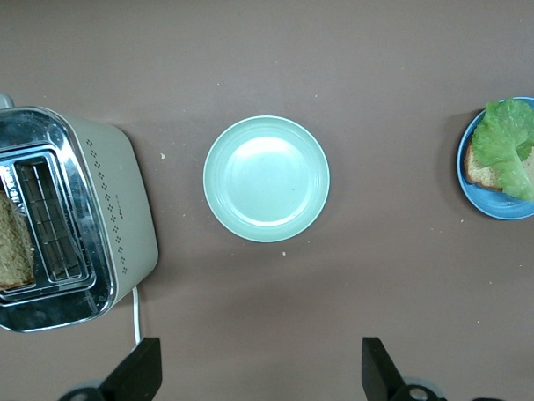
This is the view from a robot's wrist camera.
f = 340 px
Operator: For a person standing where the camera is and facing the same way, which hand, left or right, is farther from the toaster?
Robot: right
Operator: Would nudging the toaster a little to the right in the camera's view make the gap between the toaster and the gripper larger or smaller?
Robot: smaller
